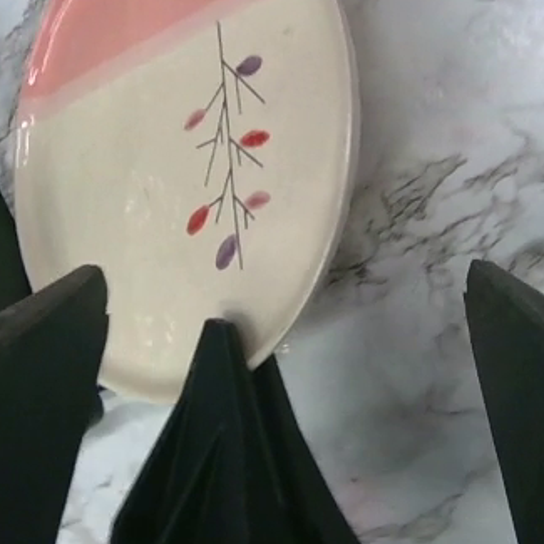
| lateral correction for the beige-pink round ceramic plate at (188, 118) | left |
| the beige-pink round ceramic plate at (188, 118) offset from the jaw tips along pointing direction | 11 centimetres |
